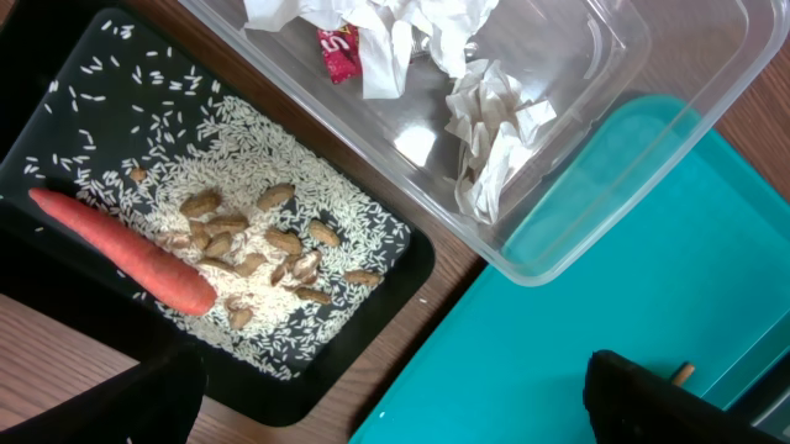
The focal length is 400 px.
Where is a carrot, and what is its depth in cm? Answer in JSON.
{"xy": [166, 276], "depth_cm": 26.9}
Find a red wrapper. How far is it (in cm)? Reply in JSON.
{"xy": [338, 41], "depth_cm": 22.4}
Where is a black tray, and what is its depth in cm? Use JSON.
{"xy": [58, 279], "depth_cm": 27.1}
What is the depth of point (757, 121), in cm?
31.8
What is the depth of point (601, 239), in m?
0.33
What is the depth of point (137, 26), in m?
0.24
